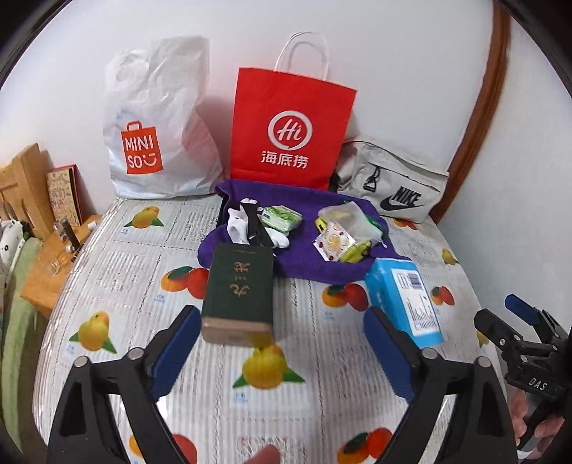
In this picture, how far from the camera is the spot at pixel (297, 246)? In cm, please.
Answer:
It's about 39.1cm away.
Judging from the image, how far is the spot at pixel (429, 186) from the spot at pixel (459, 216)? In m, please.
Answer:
It comes to 0.261m.
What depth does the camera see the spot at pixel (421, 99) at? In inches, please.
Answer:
About 16.7in from the camera.
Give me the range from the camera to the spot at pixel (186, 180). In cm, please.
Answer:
Somewhere near 38.8cm.
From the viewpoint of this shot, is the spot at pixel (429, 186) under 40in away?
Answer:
yes
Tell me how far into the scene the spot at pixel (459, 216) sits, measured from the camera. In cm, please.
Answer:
Estimated at 59.5cm.
